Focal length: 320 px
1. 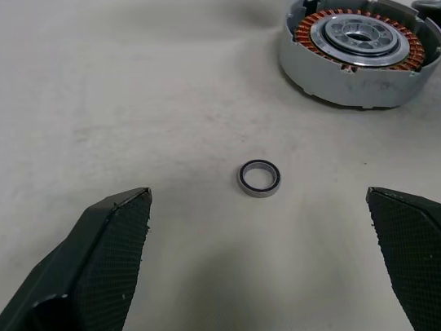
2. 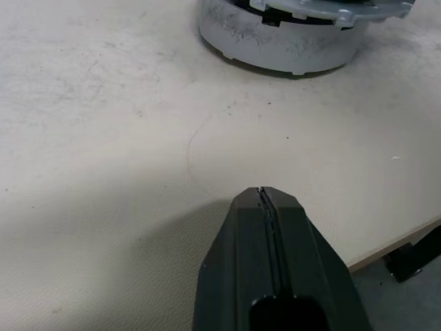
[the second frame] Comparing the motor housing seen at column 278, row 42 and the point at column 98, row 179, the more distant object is the motor housing seen at column 278, row 42.
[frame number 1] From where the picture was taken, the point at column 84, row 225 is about 72 millimetres away.
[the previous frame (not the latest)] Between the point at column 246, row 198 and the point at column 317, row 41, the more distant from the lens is the point at column 317, row 41.
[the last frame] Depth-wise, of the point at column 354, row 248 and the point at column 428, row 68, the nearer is the point at column 354, row 248.
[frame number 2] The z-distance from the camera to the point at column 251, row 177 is 114 millimetres.
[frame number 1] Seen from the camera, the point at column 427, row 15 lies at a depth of 203 millimetres.
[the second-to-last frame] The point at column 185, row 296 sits 119 millimetres from the camera.
